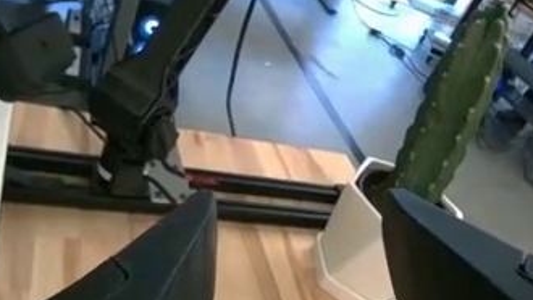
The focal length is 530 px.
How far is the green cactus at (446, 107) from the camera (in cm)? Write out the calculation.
Real size ≈ 6.0 cm
Opposite edges: (425, 96), (479, 125)
Size in the image = √((479 − 425)² + (125 − 96)²) = 61 px
Depth = focal length × real size ÷ size in the image = 530 × 6.0 ÷ 61 = 52.1 cm
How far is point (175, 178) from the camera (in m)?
0.628
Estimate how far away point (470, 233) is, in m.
0.084
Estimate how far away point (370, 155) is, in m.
2.760
